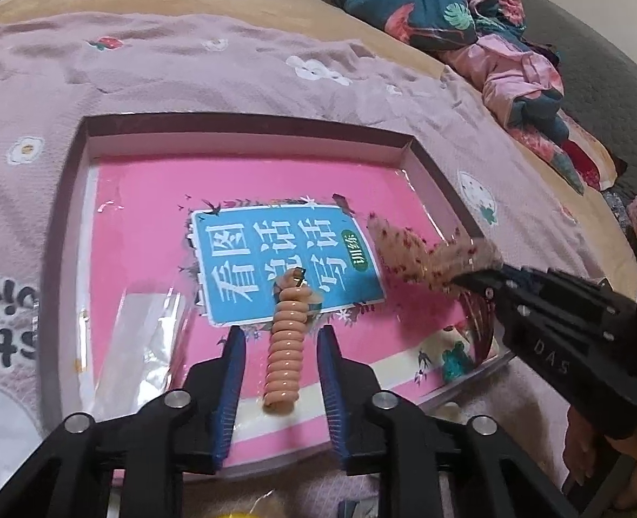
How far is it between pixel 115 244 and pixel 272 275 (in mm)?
99

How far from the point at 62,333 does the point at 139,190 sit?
117 mm

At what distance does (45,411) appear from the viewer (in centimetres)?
8.6

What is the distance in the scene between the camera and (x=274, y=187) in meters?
0.25

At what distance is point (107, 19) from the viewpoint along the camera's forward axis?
0.32m

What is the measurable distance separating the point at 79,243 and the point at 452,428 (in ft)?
0.68

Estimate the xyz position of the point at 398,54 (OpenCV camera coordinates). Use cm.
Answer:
(21.4, -50.7, 70.8)

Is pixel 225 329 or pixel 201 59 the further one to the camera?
pixel 201 59

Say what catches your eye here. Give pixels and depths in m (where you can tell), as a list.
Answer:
- peach spiral hair tie (287,346)
- shallow box (243,121): 0.237 m
- clear plastic sleeve (151,324)

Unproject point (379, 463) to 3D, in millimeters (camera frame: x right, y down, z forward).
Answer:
(15, 46, 64)

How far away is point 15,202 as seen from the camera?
0.15 meters

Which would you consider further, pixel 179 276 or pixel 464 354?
pixel 464 354

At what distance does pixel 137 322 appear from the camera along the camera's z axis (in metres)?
0.14

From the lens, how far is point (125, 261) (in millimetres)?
171

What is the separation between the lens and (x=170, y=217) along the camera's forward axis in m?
0.20

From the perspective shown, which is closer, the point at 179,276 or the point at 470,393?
the point at 179,276

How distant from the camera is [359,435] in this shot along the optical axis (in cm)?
6.9

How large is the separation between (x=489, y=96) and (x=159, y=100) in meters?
0.81
